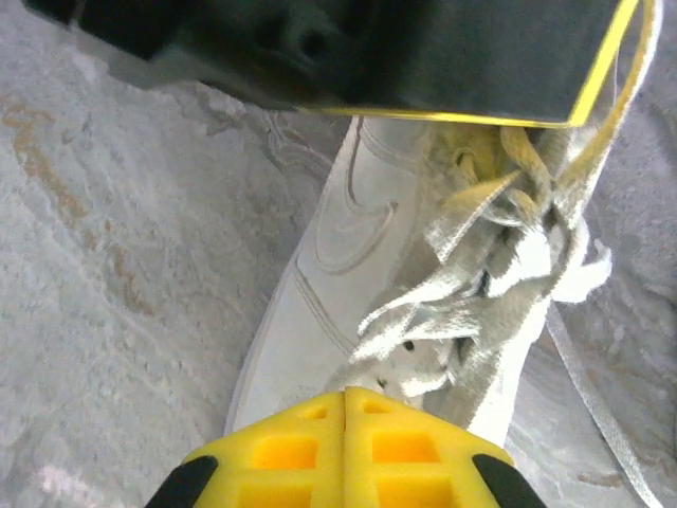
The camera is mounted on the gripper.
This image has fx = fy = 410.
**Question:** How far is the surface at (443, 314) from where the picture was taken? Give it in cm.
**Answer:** In camera coordinates, the surface at (443, 314) has a depth of 10.2 cm.

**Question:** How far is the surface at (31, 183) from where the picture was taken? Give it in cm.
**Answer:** In camera coordinates, the surface at (31, 183) has a depth of 18.2 cm.

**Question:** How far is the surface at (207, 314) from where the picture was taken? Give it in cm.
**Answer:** In camera coordinates, the surface at (207, 314) has a depth of 18.2 cm.

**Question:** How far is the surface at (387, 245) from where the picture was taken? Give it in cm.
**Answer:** In camera coordinates, the surface at (387, 245) has a depth of 11.9 cm.

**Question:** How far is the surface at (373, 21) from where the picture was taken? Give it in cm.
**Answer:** In camera coordinates, the surface at (373, 21) has a depth of 4.8 cm.

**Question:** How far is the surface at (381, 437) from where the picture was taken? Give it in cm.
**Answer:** In camera coordinates, the surface at (381, 437) has a depth of 7.2 cm.

